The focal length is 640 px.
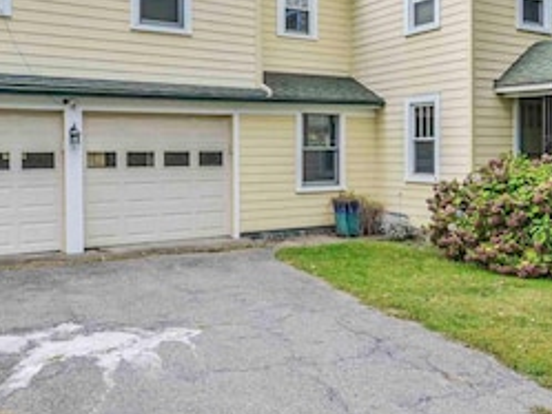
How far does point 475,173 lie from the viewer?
9974 millimetres

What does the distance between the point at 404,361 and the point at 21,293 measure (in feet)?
15.3

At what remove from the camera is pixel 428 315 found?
6317mm

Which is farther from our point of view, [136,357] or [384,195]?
[384,195]

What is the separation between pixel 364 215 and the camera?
1223 cm

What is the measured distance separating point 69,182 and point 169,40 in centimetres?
282

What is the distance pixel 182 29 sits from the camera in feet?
35.2

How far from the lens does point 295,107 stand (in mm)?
11827

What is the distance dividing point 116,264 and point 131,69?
127 inches

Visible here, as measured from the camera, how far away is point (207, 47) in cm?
1097

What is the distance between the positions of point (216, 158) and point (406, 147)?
3681 millimetres

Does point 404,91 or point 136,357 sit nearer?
point 136,357

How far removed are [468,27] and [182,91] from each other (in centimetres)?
504

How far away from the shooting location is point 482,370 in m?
4.85

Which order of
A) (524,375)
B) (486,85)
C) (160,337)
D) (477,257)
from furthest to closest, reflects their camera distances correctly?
(486,85) → (477,257) → (160,337) → (524,375)

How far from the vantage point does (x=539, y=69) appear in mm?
10481

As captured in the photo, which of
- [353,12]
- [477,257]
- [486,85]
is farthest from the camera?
[353,12]

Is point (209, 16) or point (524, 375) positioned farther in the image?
point (209, 16)

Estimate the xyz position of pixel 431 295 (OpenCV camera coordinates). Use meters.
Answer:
(1.77, 0.97, 7.11)

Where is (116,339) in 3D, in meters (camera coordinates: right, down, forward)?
(-1.35, 1.13, 5.82)

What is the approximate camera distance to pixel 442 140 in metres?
11.4

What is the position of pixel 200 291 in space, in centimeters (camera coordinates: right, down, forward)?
(-83, 95, 765)

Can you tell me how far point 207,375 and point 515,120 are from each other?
8647 mm
